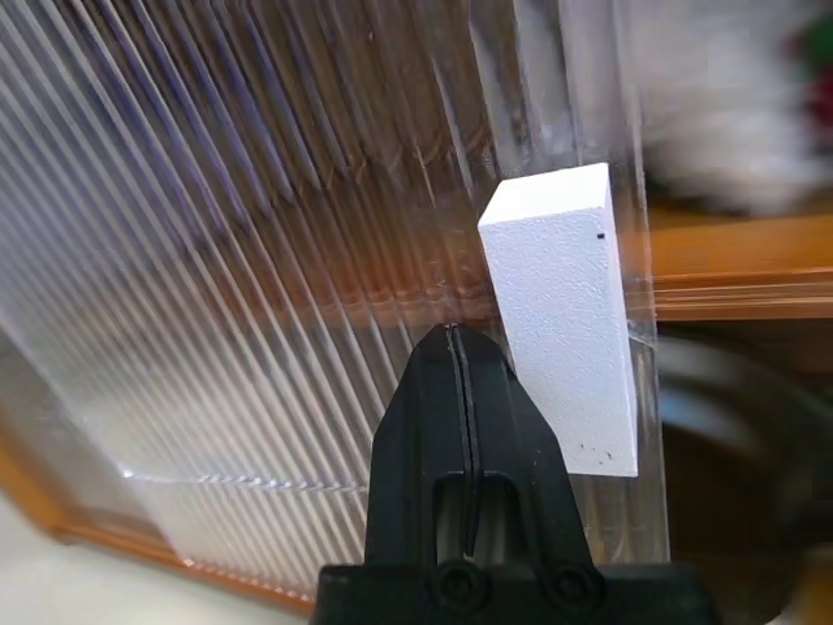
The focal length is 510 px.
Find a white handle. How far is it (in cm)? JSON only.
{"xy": [561, 314], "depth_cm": 8.1}
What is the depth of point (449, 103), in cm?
9.9
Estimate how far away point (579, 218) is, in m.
0.075
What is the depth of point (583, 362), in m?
0.084
